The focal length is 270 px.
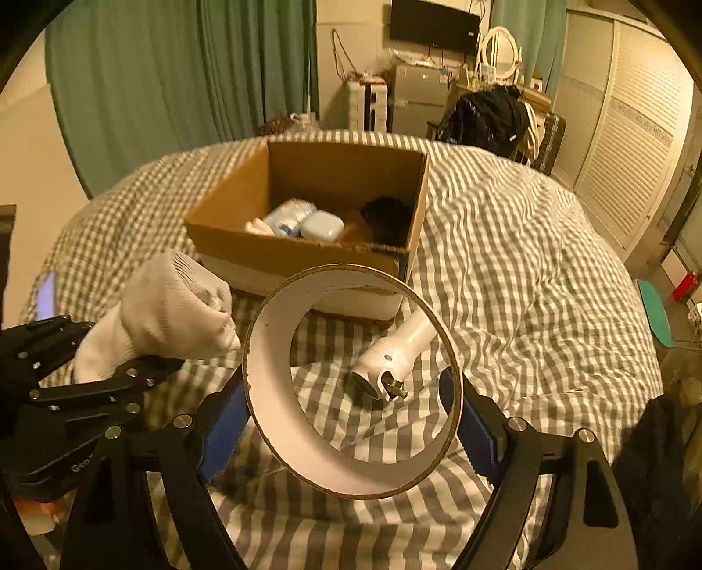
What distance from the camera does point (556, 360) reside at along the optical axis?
0.250 m

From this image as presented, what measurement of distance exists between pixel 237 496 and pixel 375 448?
115mm

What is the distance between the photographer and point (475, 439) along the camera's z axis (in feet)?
0.252

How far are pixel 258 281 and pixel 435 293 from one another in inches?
7.53

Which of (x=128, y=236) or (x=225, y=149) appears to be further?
(x=225, y=149)

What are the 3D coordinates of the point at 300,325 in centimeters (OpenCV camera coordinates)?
(-5.2, 3.2, 27.6)

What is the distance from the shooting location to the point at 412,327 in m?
0.247

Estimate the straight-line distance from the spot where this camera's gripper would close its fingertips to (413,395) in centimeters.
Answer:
11.1

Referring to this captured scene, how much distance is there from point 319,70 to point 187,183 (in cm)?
195.6

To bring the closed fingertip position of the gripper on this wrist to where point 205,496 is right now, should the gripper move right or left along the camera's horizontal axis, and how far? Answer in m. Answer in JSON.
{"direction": "left", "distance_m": 0.039}

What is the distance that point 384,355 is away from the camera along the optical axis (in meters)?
0.220

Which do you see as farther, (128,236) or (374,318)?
(128,236)

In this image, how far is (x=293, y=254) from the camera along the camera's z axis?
0.209 m

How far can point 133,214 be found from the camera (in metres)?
0.375

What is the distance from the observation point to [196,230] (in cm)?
22.0

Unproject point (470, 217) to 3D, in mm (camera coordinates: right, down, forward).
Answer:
(186, -120, 382)

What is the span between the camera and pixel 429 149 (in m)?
0.526

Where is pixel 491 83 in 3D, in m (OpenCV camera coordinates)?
(1.143, -1.714, 1.476)

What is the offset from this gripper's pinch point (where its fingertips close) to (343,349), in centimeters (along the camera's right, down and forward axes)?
(-0.8, 1.8, 13.6)

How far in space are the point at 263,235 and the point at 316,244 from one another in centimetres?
4.4

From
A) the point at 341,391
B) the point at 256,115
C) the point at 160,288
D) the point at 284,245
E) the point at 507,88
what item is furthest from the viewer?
the point at 256,115

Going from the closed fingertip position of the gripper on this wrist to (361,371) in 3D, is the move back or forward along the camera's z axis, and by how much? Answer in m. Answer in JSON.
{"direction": "forward", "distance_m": 0.089}

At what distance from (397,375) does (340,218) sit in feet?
0.793

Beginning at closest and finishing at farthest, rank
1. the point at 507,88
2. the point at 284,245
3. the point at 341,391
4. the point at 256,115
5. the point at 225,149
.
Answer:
the point at 284,245
the point at 341,391
the point at 225,149
the point at 507,88
the point at 256,115

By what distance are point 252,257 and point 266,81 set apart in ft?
7.764

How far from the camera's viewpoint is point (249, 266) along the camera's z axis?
238mm

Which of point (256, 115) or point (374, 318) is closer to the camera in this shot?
point (374, 318)
